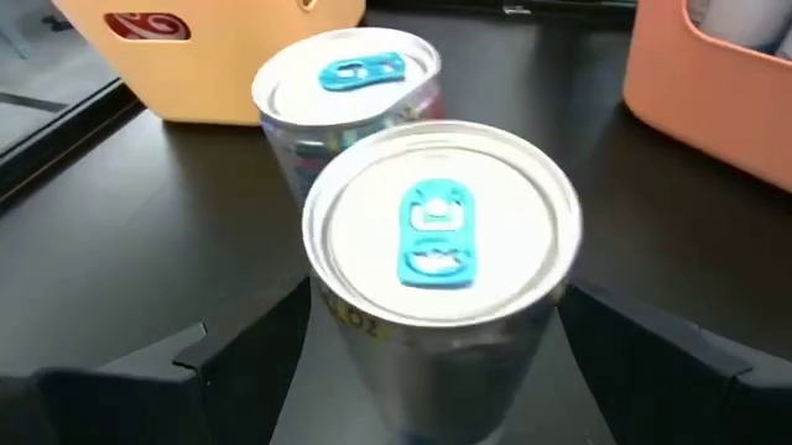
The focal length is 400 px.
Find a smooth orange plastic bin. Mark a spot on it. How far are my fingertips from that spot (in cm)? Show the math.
Where the fingertips would meet: at (437, 296), depth ≈ 11.0 cm
Smooth orange plastic bin: at (708, 88), depth ≈ 23.3 cm
Forward = object depth - fingertip depth = 23.3 - 11.0 = 12.3 cm
Right of the fingertips ≈ 17.1 cm
Down from the fingertips ≈ -10.0 cm
Straight-line distance = √(forward² + right² + down²) = √(12.3² + 17.1² + (-10.0)²) = 23.3 cm
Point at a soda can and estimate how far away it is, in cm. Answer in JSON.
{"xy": [441, 211], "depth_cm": 8.0}
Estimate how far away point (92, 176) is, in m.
0.310
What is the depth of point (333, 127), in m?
0.097
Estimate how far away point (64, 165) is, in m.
0.323
